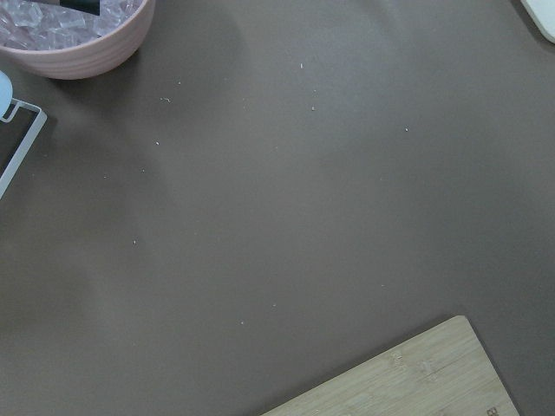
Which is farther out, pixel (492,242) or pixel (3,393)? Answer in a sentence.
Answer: Checking pixel (492,242) against pixel (3,393), the farther from the camera turns out to be pixel (492,242).
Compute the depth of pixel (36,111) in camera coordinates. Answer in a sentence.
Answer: The distance from the camera to pixel (36,111) is 0.43 m.
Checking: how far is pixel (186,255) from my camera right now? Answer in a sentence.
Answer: Relative to the camera, pixel (186,255) sits at a depth of 0.41 m.
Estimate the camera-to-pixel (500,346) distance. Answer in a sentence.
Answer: The camera sees pixel (500,346) at a depth of 0.41 m.
